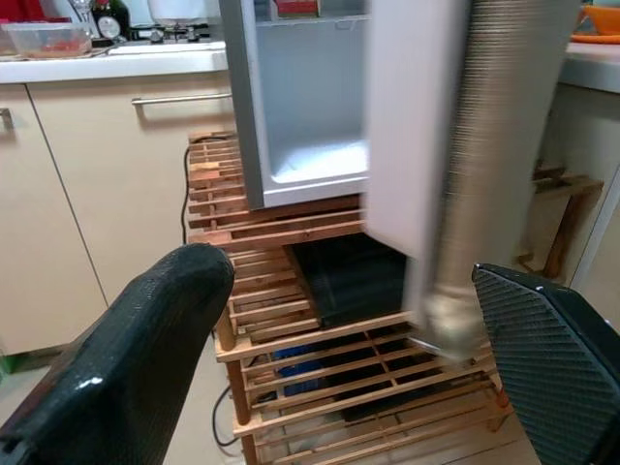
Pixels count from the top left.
please estimate depth for point (x=296, y=60)
Report lengths in cm.
=> around 61.9 centimeters
Please report the distance between the lens and point (x=561, y=334). Report lengths in cm.
=> around 6.9 centimeters
Which is closer: point (x=165, y=314), point (x=286, y=336)?
=> point (x=165, y=314)
Need the farther of point (x=543, y=289) and point (x=25, y=344) from the camera.
=> point (x=25, y=344)
Is point (x=575, y=405) less than 9 centimeters from the camera?
=> yes
If you stretched a string from point (x=561, y=334) straight to point (x=165, y=314), how long would it be? Report lengths in cm.
=> around 7.0 centimeters
